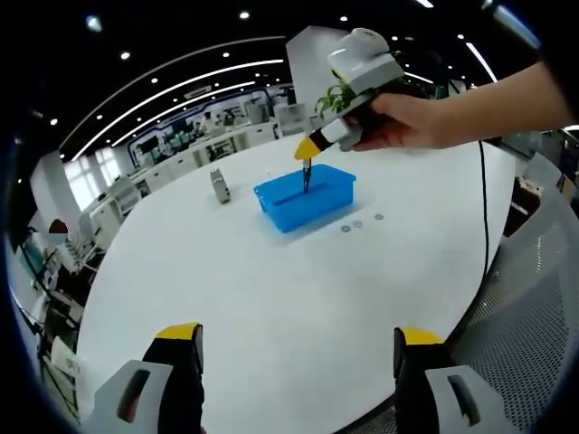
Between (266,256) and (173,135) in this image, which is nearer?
(266,256)

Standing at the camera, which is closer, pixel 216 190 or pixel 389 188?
pixel 389 188

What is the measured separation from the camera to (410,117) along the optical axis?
0.144 meters

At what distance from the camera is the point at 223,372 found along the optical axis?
6.08 inches

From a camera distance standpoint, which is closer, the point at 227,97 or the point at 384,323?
the point at 384,323

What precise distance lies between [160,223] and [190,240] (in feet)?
0.723

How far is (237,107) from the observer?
4.385 m

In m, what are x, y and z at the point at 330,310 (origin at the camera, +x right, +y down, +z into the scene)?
(0.034, 0.085, 0.200)

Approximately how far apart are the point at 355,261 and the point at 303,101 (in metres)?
3.779

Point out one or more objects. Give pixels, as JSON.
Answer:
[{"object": "tweezers", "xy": [307, 177]}]

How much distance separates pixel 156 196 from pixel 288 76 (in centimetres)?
573.0

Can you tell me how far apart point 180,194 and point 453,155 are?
1099 millimetres

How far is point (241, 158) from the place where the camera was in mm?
826

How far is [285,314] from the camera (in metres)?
0.206

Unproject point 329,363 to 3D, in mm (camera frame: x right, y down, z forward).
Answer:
(28, 125, 153)

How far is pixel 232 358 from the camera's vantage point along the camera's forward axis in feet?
0.551

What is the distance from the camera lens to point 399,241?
26.0 centimetres

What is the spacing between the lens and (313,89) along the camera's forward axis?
267.0cm
